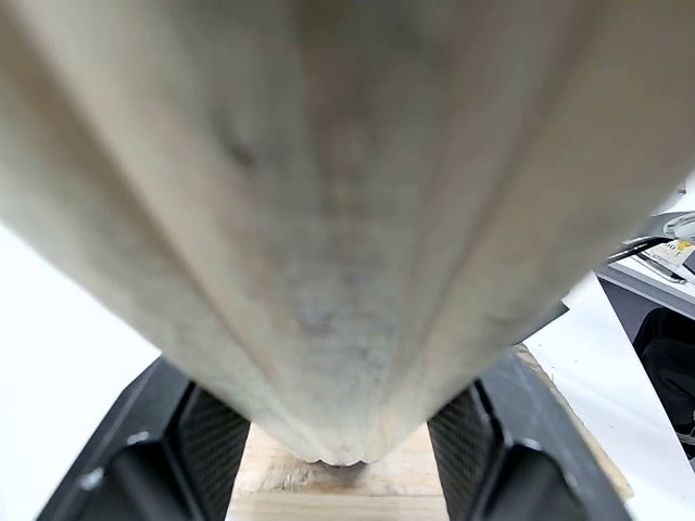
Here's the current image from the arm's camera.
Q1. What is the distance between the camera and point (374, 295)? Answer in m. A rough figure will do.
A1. 0.05 m

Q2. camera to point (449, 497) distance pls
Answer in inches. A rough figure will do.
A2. 3 in

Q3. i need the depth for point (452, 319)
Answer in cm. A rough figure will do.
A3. 5 cm

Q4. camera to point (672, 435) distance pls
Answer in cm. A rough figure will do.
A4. 31 cm

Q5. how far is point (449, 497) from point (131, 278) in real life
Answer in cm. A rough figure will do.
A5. 7 cm

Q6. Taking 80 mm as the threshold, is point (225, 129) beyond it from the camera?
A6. nope

